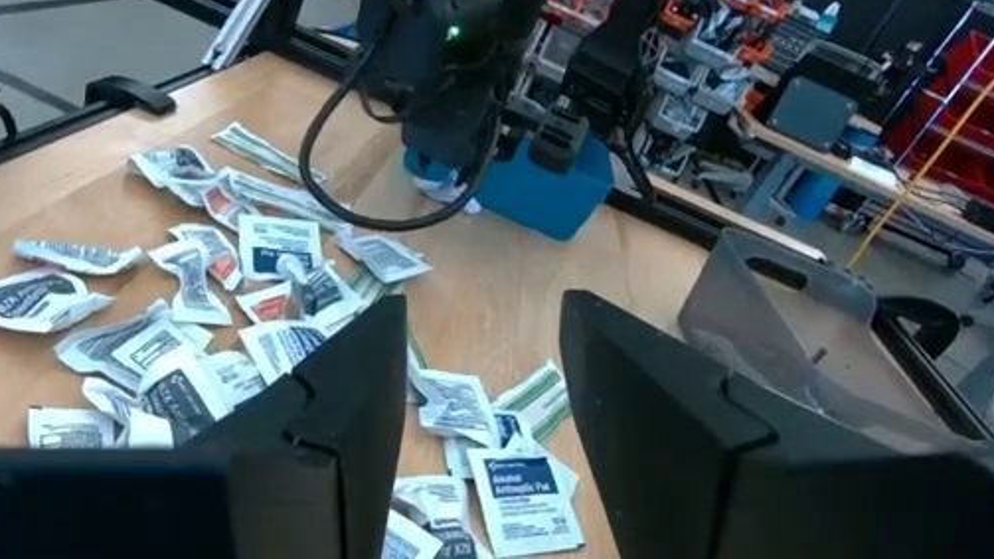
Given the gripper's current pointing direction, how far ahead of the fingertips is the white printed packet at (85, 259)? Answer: 19.5 cm
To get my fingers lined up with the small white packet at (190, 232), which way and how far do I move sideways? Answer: Left by 14.8 cm
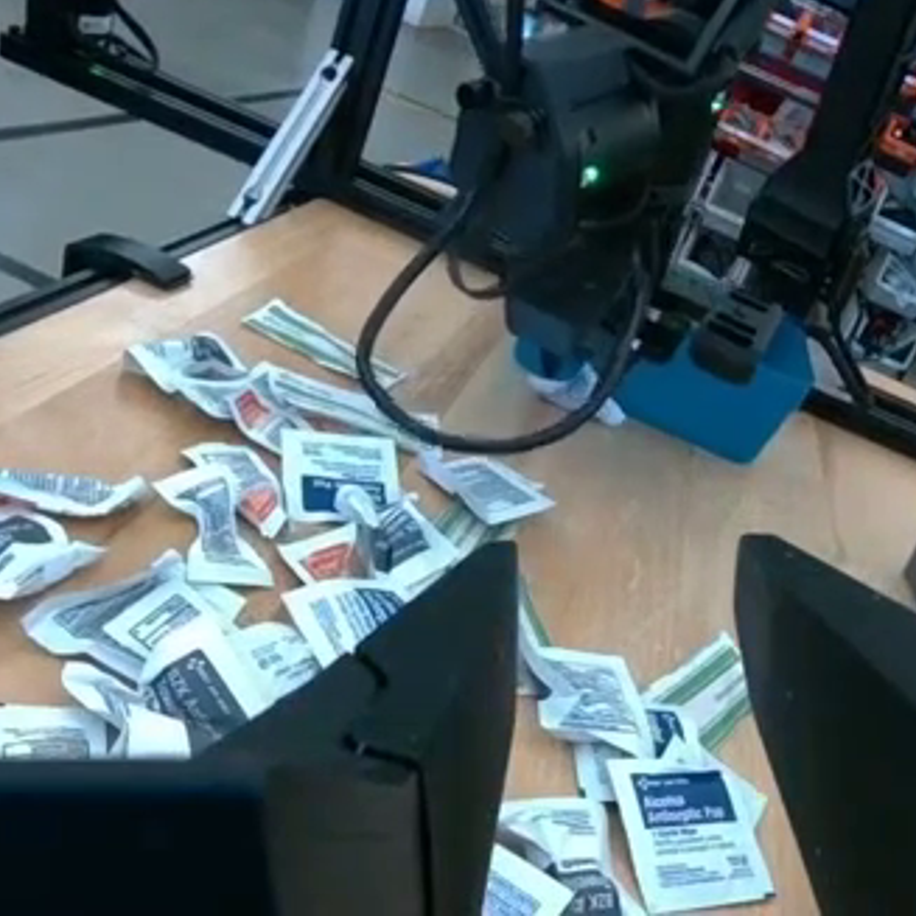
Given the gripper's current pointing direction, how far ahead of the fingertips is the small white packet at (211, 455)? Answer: 25.1 cm
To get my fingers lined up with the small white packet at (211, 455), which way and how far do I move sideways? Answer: Left by 14.7 cm
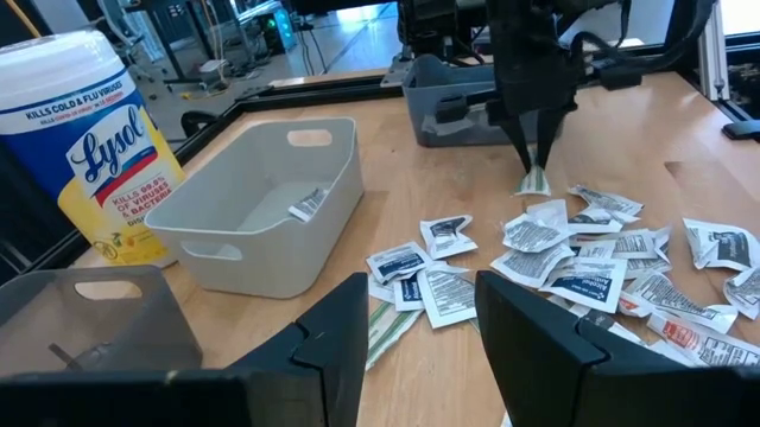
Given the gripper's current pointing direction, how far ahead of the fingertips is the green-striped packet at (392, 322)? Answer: 14.3 cm
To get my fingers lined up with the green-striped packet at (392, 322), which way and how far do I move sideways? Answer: Left by 0.4 cm
